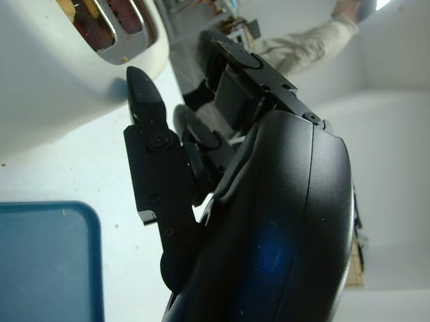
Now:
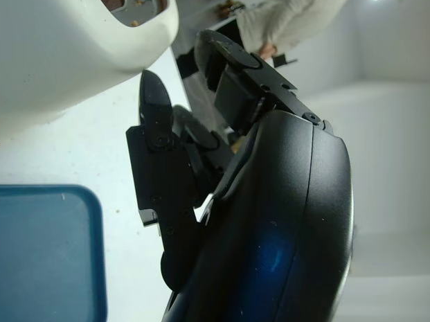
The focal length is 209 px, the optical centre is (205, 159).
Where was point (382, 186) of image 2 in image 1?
[390, 196]
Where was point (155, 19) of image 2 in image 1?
[145, 52]
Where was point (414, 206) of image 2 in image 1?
[424, 216]
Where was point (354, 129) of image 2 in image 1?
[359, 138]
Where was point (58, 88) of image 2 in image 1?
[55, 119]
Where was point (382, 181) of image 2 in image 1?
[390, 191]
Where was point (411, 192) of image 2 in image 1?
[421, 202]
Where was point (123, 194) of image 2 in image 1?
[122, 208]
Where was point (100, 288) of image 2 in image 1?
[98, 303]
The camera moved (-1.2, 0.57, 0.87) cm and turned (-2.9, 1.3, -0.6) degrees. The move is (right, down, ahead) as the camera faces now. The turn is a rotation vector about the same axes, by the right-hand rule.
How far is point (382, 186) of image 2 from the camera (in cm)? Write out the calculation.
Same point in image 1: (390, 196)
Lens distortion: small
Without the rotation = (390, 196) rotated by (2.9, -1.3, 0.6) degrees = (380, 186)
Disparity in x = 380 - 382 = -2 px, too small to triangulate
Depth by eye ≈ 326.4 cm
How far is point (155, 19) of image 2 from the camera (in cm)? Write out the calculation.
Same point in image 1: (145, 52)
Lens distortion: small
Without the rotation = (145, 52) rotated by (2.9, -1.3, 0.6) degrees = (139, 37)
Disparity in y = 37 - 19 = 18 px
Pixels from centre = 37 - 159 = -122 px
Depth = (focal length · move down - pixels from centre · move ahead) / disparity = (209 · 0.57 - (-122) · 0.87) / 18 = (119.13 - (-106.14)) / 18 = 225.27 / 18 = 12.5 cm
